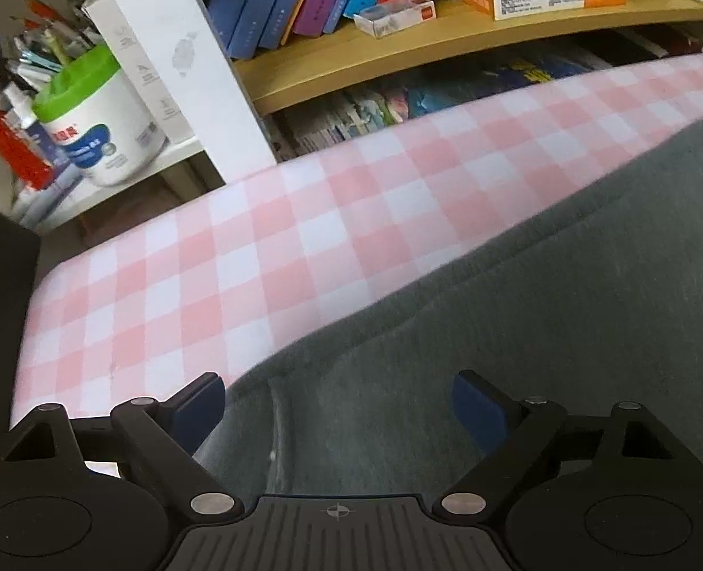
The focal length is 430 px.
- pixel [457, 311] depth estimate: 18.3cm
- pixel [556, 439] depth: 8.1cm
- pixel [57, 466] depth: 6.0cm
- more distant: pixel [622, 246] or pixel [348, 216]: pixel [348, 216]
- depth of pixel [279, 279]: 22.3cm
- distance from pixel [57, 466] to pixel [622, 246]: 22.3cm
